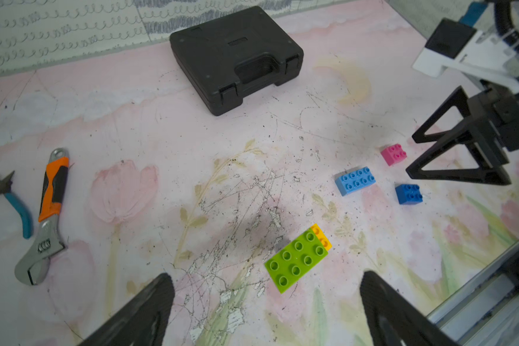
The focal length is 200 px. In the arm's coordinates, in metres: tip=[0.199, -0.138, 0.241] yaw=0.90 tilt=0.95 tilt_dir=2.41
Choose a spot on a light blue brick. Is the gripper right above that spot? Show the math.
Light blue brick: pixel (358, 179)
Where the gripper would land: (255, 282)
Error right in the image: about 0.184 m
Error up in the image: about 0.155 m
Image right, in the arm's axes = (cos(yaw), sin(yaw)) = (cos(0.90), sin(0.90)) = (0.622, 0.783)
Image up, in the arm's axes = (-sin(yaw), cos(yaw)) = (-0.783, 0.622)
Move = error right * image right + error up * image up = 0.184 * (0.622, 0.783) + 0.155 * (-0.783, 0.622) = (-0.007, 0.240) m
New position = tip + move = (0.199, -0.138) + (-0.007, 0.240) = (0.192, 0.102) m
Length of the move = sqrt((-0.007)^2 + 0.240^2) = 0.240 m
Lined up (within 0.02 m)? 0.240 >= 0.02, so no
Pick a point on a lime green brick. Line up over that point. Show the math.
Lime green brick: pixel (299, 256)
Where the gripper would land: (255, 282)
Error right in the image: about 0.042 m
Error up in the image: about 0.022 m
Image right, in the arm's axes = (cos(yaw), sin(yaw)) = (cos(0.90), sin(0.90)) = (0.622, 0.783)
Image up, in the arm's axes = (-sin(yaw), cos(yaw)) = (-0.783, 0.622)
Move = error right * image right + error up * image up = 0.042 * (0.622, 0.783) + 0.022 * (-0.783, 0.622) = (0.009, 0.047) m
New position = tip + move = (0.199, -0.138) + (0.009, 0.047) = (0.208, -0.091) m
Length of the move = sqrt(0.009^2 + 0.047^2) = 0.048 m
Lined up before moving (within 0.02 m)? 0.048 >= 0.02, so no
